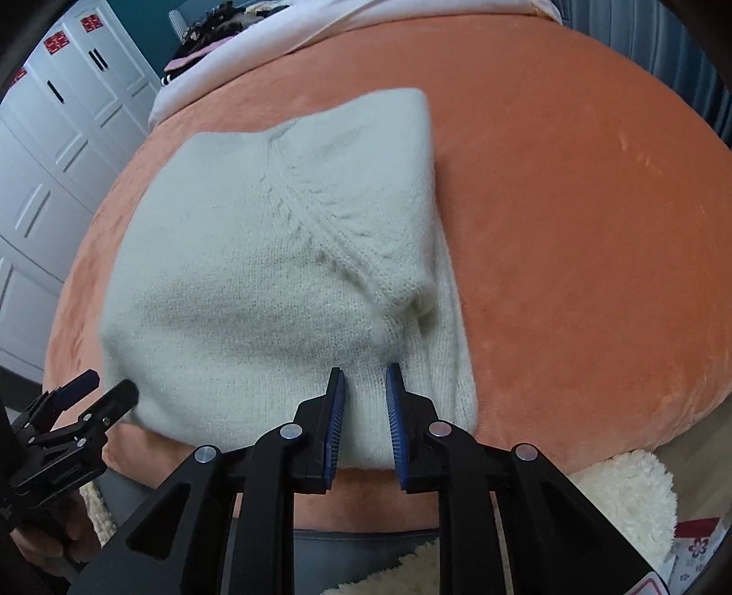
Of the spot at <307, 480> and the spot at <442, 302>, the more remote from the camera is the spot at <442, 302>.
As far as I can tell, the spot at <177, 414> is 0.125 m from the camera.
Looking through the camera, the spot at <529, 130> is about 0.189 m away.
distance from the spot at <392, 285> to the spot at <331, 511> is roughly 0.118 m
From the lens, the spot at <392, 285> is about 0.111 m away.
The photo places the spot at <331, 511> at a depth of 0.117 m.
